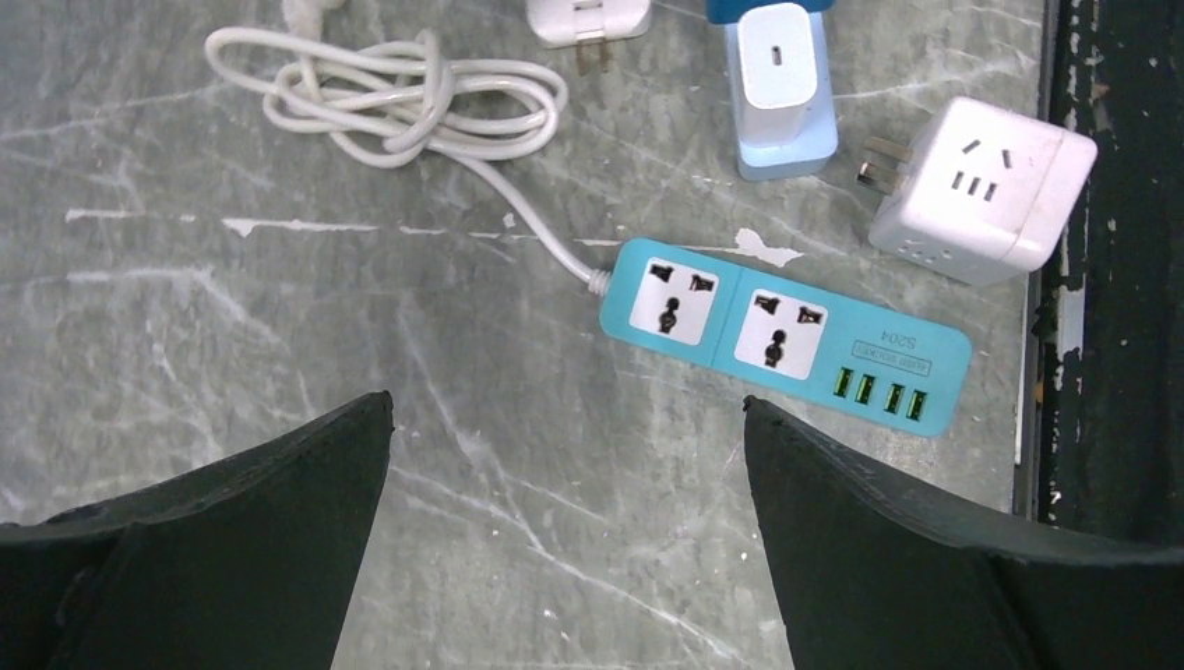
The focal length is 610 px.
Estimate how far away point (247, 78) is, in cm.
32.3
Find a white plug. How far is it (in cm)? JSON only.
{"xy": [985, 182], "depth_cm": 23.1}
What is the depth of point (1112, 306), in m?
0.273
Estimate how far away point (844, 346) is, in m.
0.263
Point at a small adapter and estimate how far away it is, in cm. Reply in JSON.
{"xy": [775, 42], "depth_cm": 23.8}
